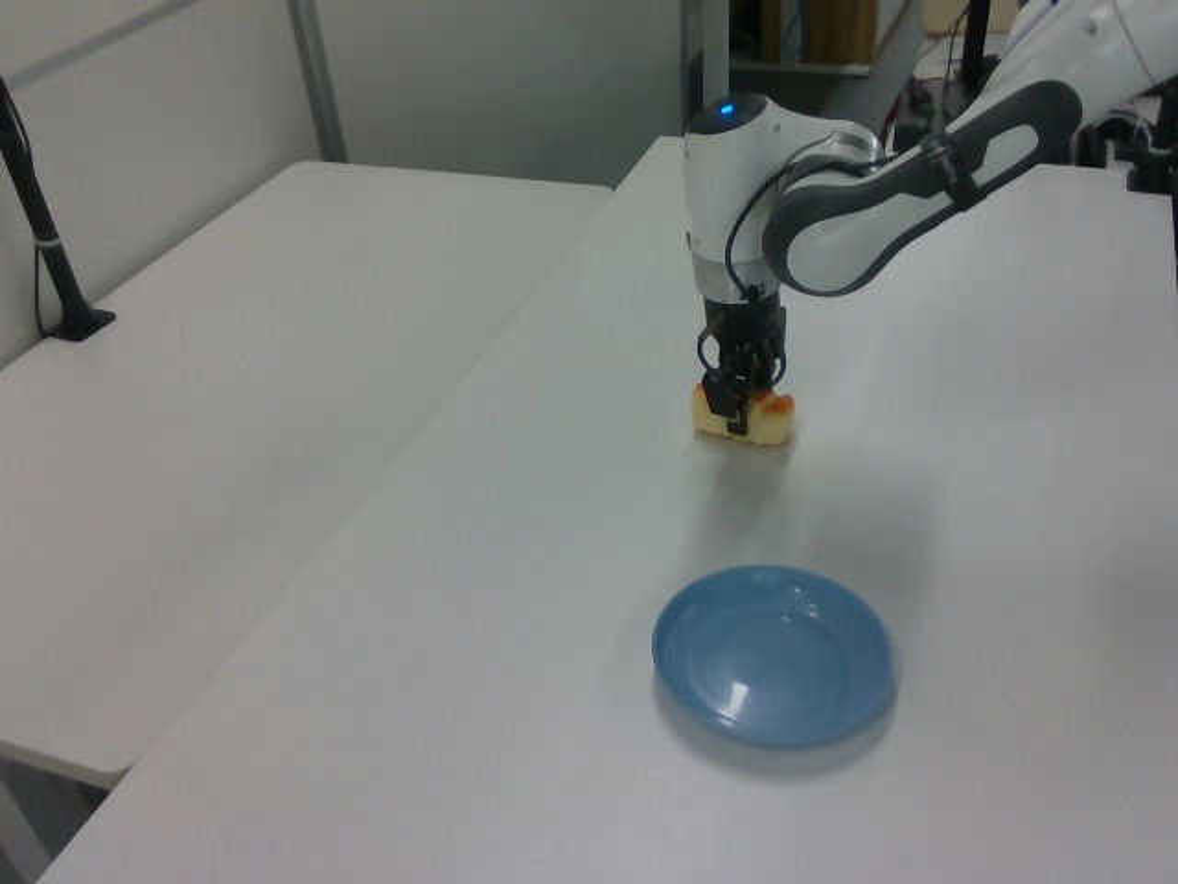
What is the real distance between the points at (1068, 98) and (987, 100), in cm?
5.7
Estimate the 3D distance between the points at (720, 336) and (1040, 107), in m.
0.371
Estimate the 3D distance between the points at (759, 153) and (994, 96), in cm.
19.9
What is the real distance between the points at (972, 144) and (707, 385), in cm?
36.1
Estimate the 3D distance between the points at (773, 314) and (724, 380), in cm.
8.0
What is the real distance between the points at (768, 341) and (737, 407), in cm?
7.5
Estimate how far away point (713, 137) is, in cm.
95.6
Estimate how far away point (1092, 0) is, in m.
0.824
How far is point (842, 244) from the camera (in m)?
0.900
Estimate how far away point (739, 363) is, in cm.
112.0
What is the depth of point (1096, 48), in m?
0.826
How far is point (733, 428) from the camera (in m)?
1.183
